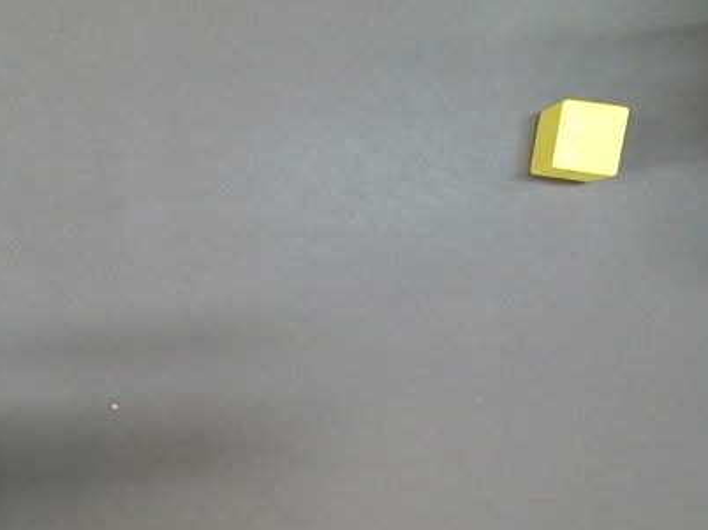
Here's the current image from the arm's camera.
Tell me if the yellow block would slide into a 10 centimeters opening without touching the sides.
(A) Yes
(B) No
A
